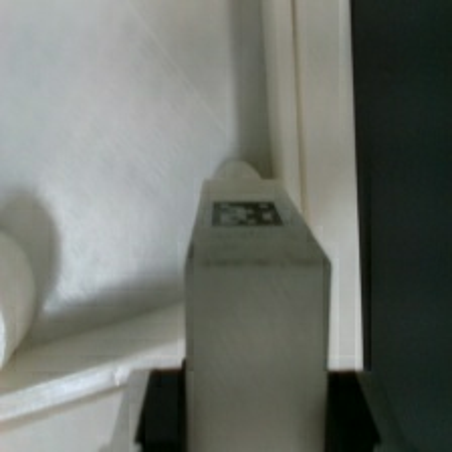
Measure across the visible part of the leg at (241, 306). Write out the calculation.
Physical size ~ 2.9 cm
Edges: (186, 306), (327, 306)
Size in the image = 327 - 186 = 141 px
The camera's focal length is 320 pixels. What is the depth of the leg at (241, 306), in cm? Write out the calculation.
Distance from the camera = focal length * physical size / size in the image = 320 * 2.9 / 141 = 6.6 cm
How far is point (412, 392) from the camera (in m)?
0.18
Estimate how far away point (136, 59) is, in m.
0.14
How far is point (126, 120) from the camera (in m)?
0.15
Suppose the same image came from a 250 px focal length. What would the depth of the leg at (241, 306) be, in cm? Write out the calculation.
Distance from the camera = focal length * physical size / size in the image = 250 * 2.9 / 141 = 5.1 cm
